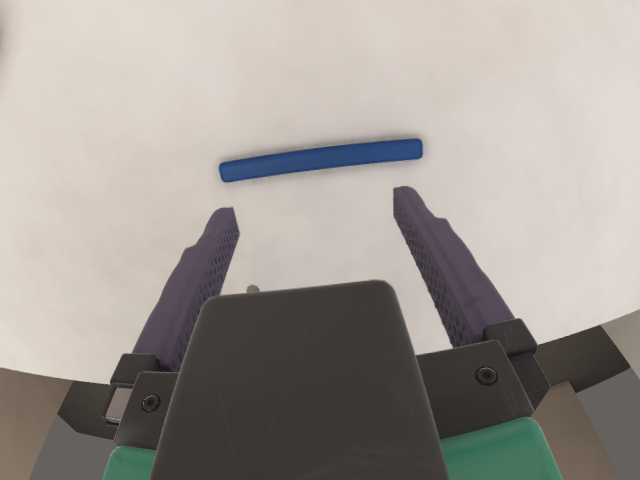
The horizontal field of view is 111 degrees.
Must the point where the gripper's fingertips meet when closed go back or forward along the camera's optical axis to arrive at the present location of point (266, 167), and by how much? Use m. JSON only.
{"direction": "forward", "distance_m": 0.046}

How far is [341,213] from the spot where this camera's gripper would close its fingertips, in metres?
0.076

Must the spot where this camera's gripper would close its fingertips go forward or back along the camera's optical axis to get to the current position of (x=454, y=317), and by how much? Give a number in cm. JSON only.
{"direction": "back", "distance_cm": 7.9}

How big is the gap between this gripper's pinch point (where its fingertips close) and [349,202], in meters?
0.074

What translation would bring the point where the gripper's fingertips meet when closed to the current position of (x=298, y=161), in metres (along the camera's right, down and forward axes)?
(-0.011, -0.036, 0.044)

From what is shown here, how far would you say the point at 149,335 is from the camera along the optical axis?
8.8 cm

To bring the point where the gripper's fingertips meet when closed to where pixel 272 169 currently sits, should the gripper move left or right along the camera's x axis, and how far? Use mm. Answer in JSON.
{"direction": "left", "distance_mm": 28}

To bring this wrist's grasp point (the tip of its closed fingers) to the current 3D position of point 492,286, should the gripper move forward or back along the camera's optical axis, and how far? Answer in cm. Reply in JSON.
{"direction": "back", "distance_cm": 7.8}

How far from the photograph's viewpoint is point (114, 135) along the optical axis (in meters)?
0.202

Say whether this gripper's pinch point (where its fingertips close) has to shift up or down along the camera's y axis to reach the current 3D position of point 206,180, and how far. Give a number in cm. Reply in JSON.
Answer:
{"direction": "up", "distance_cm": 2.8}

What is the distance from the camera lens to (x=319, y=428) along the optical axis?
0.030 metres

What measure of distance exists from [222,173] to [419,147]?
0.133 meters

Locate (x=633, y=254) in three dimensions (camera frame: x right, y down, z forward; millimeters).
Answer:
(381, 18, 275)

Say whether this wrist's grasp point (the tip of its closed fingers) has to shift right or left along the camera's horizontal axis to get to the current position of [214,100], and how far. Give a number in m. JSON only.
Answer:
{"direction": "left", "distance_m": 0.066}

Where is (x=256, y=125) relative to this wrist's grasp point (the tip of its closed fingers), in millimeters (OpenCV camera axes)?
(-39, -60, 38)

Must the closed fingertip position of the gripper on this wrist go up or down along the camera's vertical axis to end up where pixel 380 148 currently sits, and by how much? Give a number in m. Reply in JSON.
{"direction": "up", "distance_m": 0.045}

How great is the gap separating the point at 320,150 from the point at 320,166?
0.035 ft

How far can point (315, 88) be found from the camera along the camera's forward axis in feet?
0.641

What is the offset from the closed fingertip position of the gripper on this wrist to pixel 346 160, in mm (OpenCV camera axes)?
(20, -37, 45)

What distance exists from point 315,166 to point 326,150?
0.51 inches
